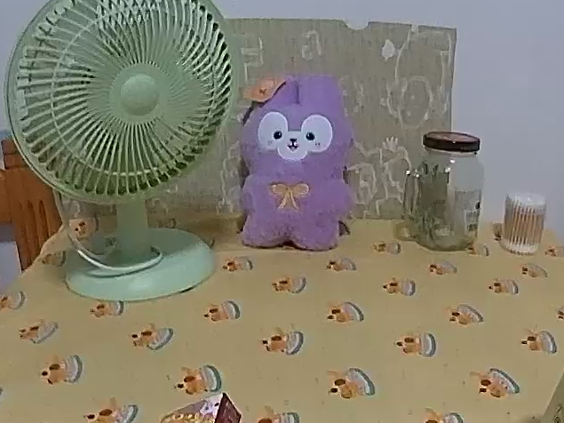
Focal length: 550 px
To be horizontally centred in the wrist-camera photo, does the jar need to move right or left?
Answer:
left
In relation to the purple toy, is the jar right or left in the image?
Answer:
right
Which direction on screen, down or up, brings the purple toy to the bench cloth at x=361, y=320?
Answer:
down
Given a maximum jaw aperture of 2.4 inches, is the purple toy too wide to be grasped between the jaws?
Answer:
yes
